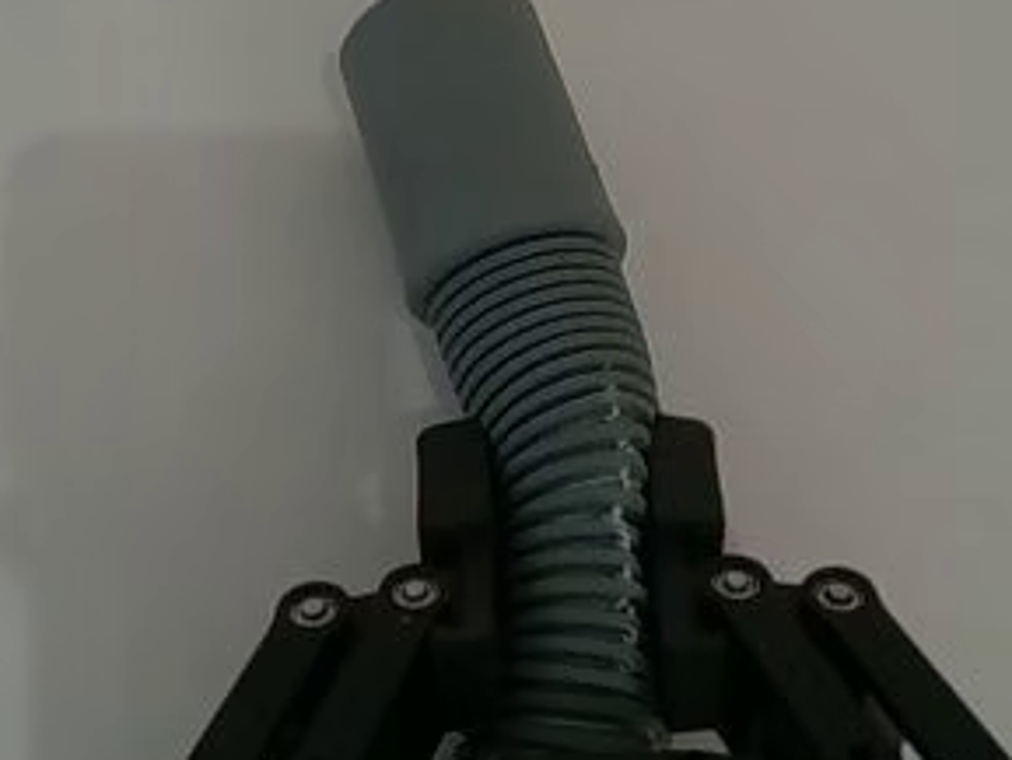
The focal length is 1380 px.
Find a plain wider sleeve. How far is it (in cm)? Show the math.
Pixel: (470, 110)
Edge pixels: (369, 164), (567, 105)
Span in the image = sqrt((567 - 369)^2 + (164 - 105)^2) = 207 px
True span: about 2.7 cm
Distance = focal length * true span / span in the image = 1380 * 2.7 / 207 = 18.0 cm
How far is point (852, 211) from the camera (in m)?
0.222
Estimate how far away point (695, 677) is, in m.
0.148
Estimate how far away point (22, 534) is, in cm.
18.4
